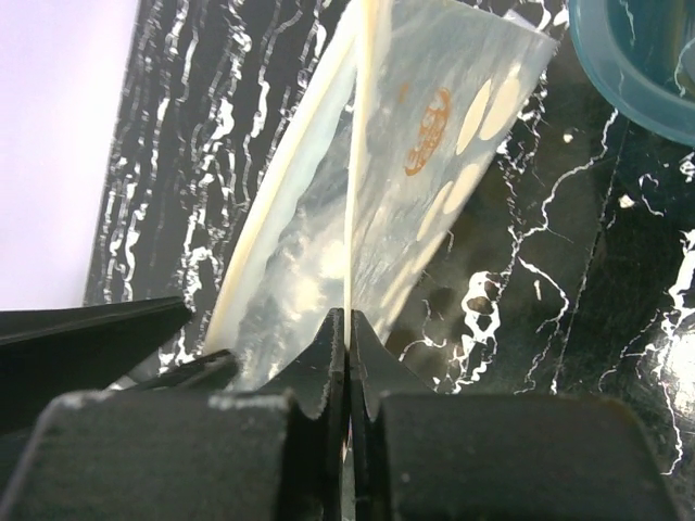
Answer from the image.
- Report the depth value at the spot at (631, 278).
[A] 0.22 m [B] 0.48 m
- [A] 0.22 m
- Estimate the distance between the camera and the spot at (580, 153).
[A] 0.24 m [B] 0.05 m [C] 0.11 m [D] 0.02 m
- [A] 0.24 m
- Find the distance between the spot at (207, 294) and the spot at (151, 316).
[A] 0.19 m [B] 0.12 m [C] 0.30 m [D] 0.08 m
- [C] 0.30 m
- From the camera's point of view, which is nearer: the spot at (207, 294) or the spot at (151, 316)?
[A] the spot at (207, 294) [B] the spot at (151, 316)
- [B] the spot at (151, 316)
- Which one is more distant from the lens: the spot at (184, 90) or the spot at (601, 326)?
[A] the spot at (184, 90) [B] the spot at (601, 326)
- [A] the spot at (184, 90)
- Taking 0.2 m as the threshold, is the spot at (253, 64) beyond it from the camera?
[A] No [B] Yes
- [B] Yes
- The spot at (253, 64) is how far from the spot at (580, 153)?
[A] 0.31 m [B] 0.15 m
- [A] 0.31 m
